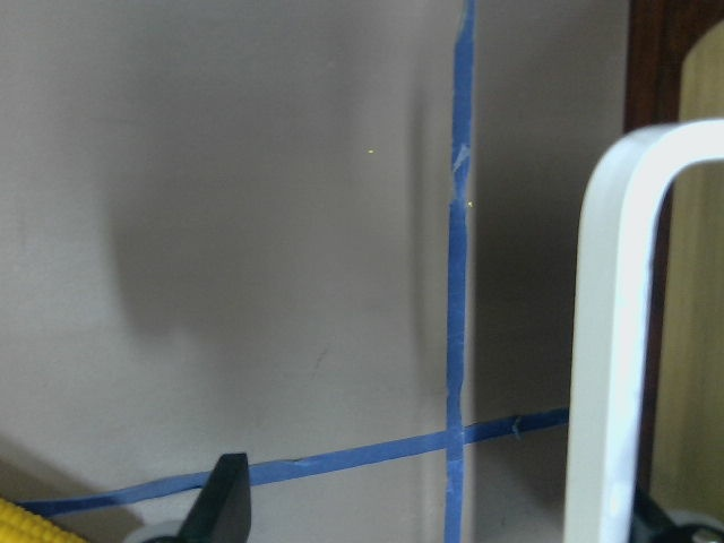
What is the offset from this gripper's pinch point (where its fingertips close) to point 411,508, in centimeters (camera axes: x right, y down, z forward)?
(1.2, 6.6, 11.5)

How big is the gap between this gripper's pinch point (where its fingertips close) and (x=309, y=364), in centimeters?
9.3

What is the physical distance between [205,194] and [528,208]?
15.7 centimetres

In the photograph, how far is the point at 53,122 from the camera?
195mm

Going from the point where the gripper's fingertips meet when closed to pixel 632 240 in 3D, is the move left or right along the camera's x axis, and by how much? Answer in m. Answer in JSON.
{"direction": "right", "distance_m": 0.063}

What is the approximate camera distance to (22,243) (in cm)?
19.9

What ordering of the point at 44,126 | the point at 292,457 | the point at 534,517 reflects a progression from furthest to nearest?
the point at 534,517 → the point at 292,457 → the point at 44,126

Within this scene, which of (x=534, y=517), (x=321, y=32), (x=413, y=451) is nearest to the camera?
(x=321, y=32)

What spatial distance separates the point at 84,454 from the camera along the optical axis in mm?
220

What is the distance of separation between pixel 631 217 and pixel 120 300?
0.189 m

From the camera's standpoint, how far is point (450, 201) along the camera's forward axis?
0.827 feet

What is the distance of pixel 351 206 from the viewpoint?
0.778 ft

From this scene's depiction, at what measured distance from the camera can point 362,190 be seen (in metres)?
0.237

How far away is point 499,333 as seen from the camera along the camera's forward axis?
27.4cm

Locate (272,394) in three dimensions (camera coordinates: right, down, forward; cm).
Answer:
(-4.3, 5.5, 24.1)

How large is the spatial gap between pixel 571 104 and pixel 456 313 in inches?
4.73

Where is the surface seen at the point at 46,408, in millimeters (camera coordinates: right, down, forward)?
(-129, 55, 212)

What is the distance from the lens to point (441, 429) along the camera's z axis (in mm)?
273

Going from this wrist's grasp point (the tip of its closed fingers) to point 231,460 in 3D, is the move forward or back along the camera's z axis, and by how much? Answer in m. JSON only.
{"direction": "back", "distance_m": 0.022}

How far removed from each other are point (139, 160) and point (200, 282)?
0.178 ft

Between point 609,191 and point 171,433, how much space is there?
198 mm

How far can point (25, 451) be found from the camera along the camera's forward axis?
0.213 metres

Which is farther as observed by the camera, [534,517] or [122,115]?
[534,517]

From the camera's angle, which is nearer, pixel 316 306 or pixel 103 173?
pixel 103 173

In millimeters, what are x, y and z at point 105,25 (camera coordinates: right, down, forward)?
(-97, -93, 195)

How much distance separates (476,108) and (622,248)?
0.408 ft

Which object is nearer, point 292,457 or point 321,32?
point 321,32
